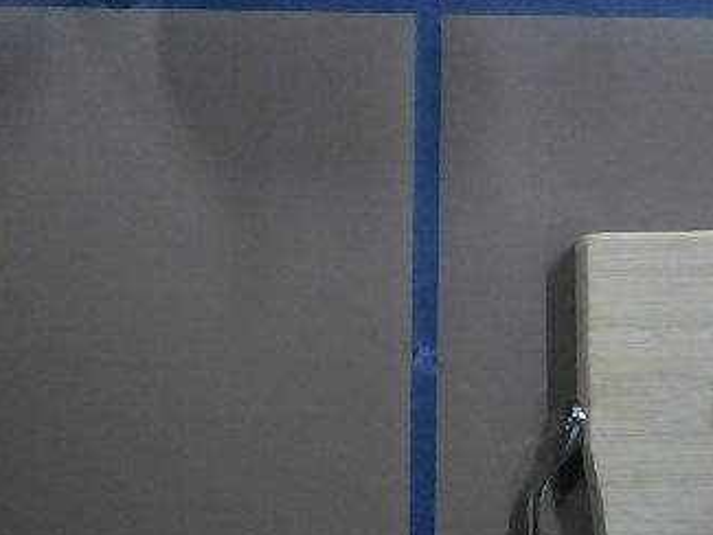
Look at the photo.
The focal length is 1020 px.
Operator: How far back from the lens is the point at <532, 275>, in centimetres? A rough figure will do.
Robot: Around 38 centimetres.
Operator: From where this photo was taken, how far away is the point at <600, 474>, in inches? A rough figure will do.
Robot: Approximately 14 inches.
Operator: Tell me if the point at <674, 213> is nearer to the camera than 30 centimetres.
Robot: no
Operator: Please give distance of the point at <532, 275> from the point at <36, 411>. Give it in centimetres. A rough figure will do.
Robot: Approximately 19 centimetres.
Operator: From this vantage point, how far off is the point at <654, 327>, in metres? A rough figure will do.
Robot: It's 0.36 metres away.
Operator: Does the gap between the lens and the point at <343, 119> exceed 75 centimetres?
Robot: no
